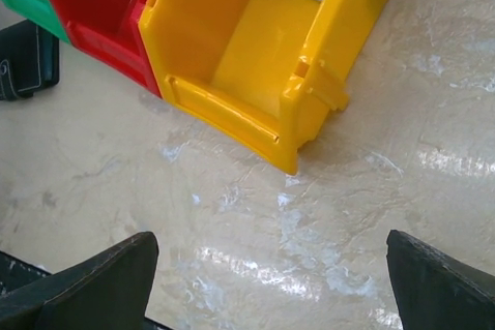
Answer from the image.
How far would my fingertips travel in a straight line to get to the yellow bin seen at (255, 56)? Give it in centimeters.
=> 19.2 cm.
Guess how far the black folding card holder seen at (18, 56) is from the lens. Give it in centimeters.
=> 40.6 cm.
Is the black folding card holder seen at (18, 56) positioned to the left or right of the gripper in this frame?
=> Left.
